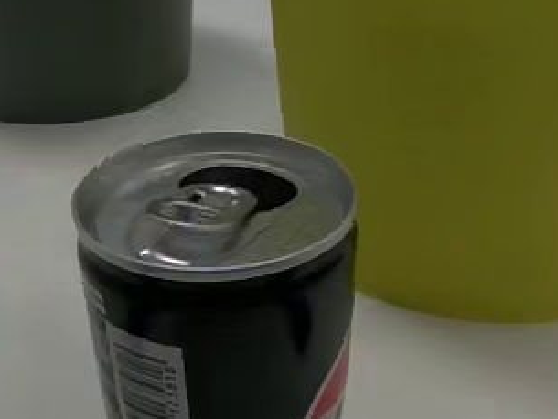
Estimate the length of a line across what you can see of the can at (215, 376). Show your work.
Actual size: about 4.7 cm
Endpoints: (102, 382), (347, 370)
Apparent size = sqrt((347 - 102)^2 + (382 - 370)^2) = 245 px
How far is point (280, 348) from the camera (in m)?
0.123
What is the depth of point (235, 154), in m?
0.146
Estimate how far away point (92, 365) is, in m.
0.249
